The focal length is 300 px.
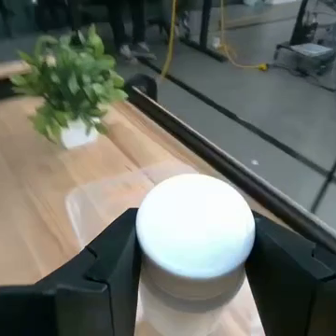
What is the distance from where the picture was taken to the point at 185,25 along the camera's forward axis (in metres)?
3.650

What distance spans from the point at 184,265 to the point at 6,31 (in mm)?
3919

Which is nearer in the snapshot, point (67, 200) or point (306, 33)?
point (67, 200)

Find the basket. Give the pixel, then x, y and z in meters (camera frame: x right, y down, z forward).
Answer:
[107,200], at (-0.081, 0.043, 0.405)

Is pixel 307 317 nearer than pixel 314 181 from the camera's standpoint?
Yes

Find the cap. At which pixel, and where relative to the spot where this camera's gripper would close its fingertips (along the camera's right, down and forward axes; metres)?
(191,288), offset (-0.004, 0.011, -0.033)

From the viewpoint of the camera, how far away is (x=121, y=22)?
115.94 inches

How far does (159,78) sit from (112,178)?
2.569 m

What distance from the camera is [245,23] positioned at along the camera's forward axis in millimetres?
4170

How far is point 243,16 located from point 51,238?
4708 mm

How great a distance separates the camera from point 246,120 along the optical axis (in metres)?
2.364

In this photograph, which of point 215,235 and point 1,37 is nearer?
point 215,235

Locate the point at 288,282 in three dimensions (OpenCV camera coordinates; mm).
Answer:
(28, 27, 70)

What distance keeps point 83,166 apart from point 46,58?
16.1 cm

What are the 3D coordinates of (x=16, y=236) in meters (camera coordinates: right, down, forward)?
(-0.179, 0.081, 0.354)

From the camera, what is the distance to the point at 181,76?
2936 mm

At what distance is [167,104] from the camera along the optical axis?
8.089 feet

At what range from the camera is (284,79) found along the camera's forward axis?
117.35 inches

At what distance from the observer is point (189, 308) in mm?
84
